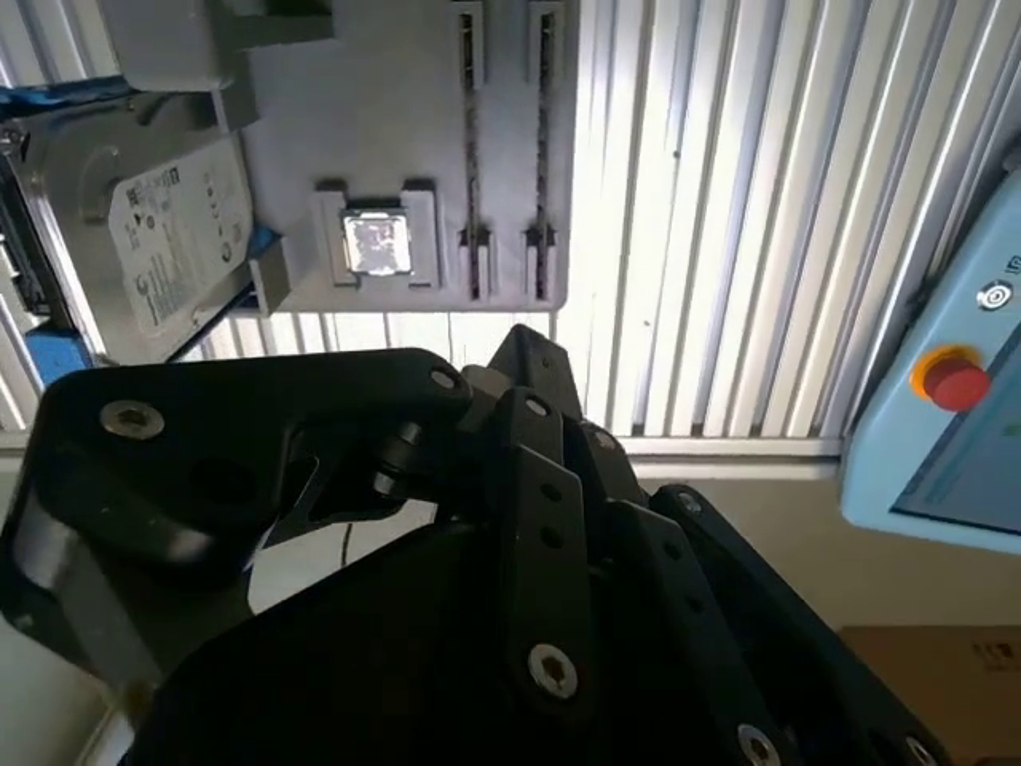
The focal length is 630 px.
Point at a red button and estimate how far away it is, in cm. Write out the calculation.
Position in the image: (954, 382)
Endpoints: (941, 405), (970, 361)
Size in pixels = √((970 − 941)² + (405 − 361)²) = 53 px
Real size ≈ 2.8 cm
Depth = focal length × real size / size in pixels = 630 × 2.8 / 53 = 33.3 cm
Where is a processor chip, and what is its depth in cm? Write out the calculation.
Position in the image: (377, 248)
Endpoints: (345, 243), (409, 243)
Size in pixels = 409 − 345 = 64 px
Real size ≈ 3.5 cm
Depth = focal length × real size / size in pixels = 630 × 3.5 / 64 = 34.5 cm
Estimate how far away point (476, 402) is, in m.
0.119
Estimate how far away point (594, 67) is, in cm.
31.0
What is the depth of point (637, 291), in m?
0.372
